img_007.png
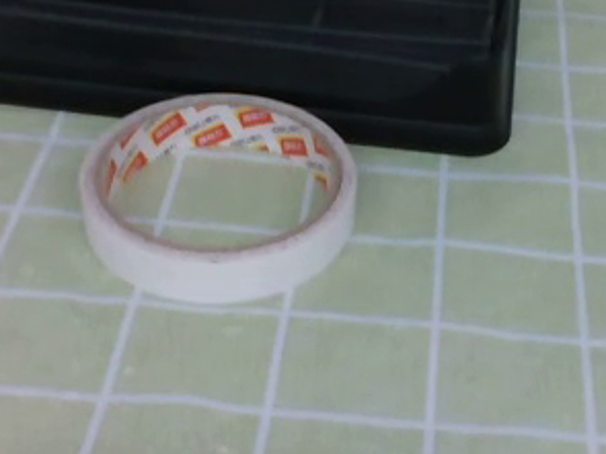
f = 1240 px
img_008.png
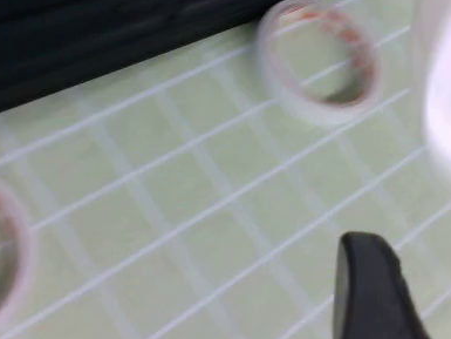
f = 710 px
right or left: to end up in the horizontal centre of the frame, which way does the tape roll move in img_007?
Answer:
right
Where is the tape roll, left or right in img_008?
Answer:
right
